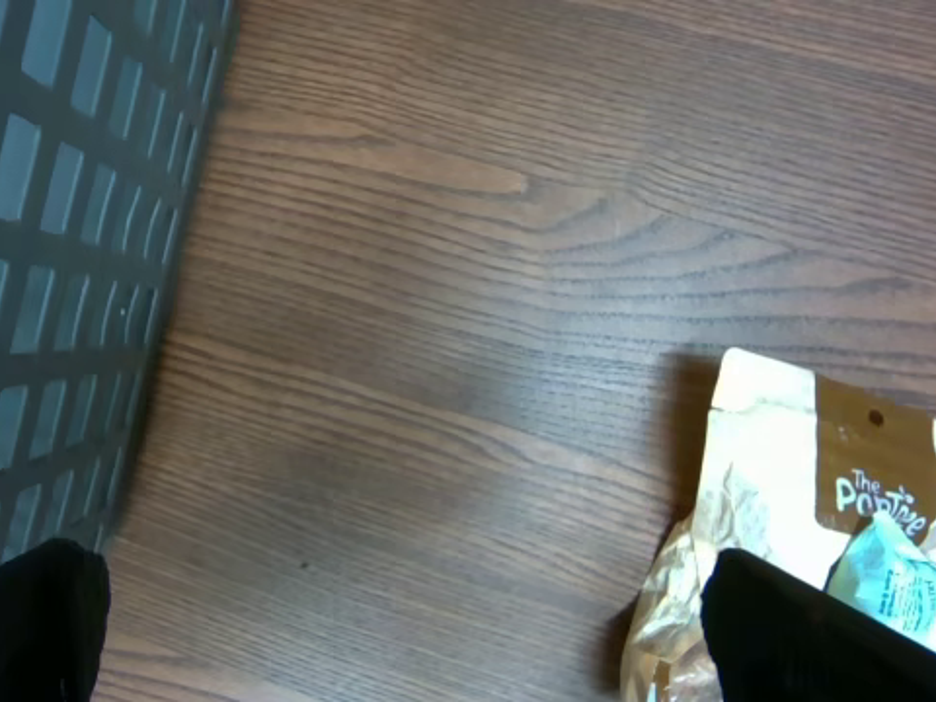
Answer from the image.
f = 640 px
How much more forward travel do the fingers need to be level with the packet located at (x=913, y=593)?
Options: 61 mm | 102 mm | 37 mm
102 mm
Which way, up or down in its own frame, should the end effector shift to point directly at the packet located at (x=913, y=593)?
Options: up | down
down
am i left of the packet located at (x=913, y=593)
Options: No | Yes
Yes
